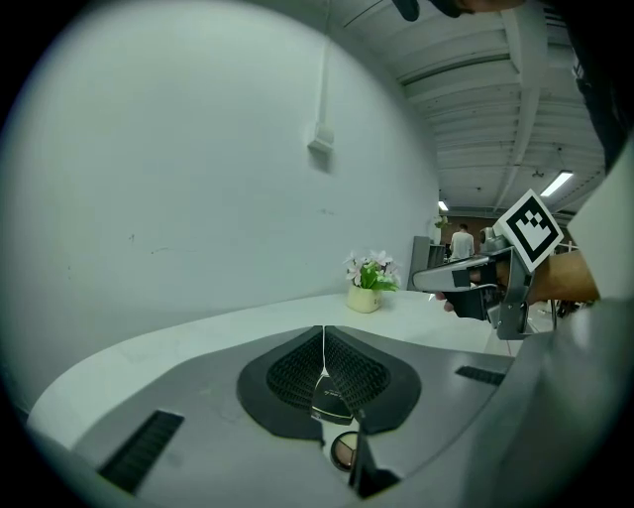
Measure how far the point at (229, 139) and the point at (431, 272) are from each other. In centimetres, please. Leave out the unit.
52.3
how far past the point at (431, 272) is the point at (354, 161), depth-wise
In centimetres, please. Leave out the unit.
42.1
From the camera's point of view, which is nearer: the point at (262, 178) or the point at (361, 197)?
point at (262, 178)
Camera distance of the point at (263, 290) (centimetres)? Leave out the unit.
43.2
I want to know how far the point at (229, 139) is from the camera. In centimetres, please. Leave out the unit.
30.6
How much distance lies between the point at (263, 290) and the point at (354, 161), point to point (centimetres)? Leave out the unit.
62.6
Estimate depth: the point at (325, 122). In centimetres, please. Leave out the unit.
46.8
